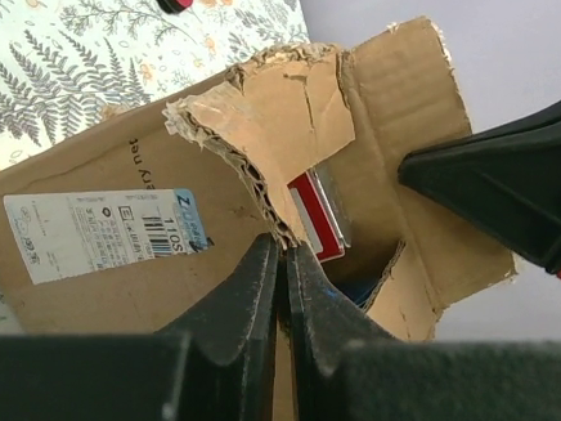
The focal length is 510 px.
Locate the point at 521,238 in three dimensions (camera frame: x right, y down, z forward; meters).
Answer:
(0.117, 0.014, 0.242)

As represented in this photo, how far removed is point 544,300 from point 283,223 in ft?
2.140

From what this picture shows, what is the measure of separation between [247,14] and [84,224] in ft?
1.555

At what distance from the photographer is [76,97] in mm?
379

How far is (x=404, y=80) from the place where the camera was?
26.2 centimetres

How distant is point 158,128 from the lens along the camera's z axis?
17.7 centimetres

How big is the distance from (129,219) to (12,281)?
0.128 metres

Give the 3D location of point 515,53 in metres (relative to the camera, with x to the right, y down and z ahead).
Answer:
(0.316, -0.211, 0.662)

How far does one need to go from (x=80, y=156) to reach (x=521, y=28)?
0.642 metres

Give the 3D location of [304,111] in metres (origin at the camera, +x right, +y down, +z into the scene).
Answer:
(0.010, -0.043, 0.217)

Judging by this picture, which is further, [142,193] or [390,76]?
[390,76]

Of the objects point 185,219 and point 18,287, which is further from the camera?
point 18,287

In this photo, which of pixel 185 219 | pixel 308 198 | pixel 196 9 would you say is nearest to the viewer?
pixel 185 219

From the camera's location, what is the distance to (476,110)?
0.695m

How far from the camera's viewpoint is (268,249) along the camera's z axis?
0.133 metres

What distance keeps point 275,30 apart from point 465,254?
492 millimetres

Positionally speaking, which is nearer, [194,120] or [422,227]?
[194,120]

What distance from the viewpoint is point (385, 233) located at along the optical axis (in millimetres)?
276

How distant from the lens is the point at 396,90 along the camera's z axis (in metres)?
0.263

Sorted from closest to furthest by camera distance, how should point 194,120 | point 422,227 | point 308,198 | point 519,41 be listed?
1. point 194,120
2. point 308,198
3. point 422,227
4. point 519,41

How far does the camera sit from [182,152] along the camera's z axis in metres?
0.174

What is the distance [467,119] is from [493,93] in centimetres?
47.3

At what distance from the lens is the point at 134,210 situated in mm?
200
